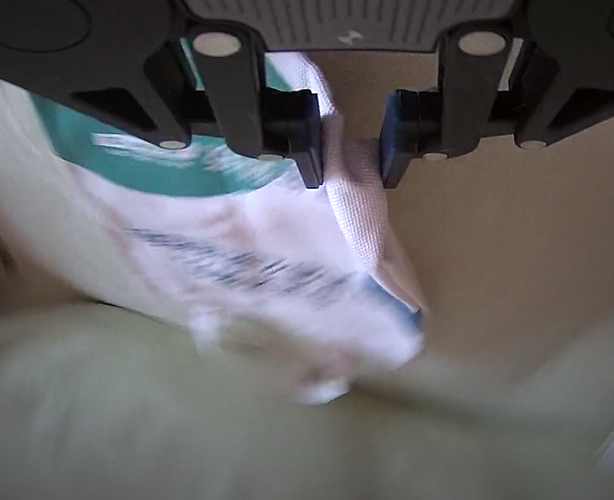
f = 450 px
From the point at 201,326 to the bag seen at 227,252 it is six inches.
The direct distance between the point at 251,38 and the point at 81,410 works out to twenty-seven inches.
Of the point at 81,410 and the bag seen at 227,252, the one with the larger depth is the point at 81,410.
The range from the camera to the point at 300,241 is thirteen inches.
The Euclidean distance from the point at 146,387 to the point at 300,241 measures sixteen inches.
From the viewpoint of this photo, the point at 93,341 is twenty-six inches away.
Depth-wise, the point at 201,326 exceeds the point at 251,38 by seventeen inches.
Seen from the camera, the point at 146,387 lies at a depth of twenty-four inches.
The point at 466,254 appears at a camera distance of twelve inches.
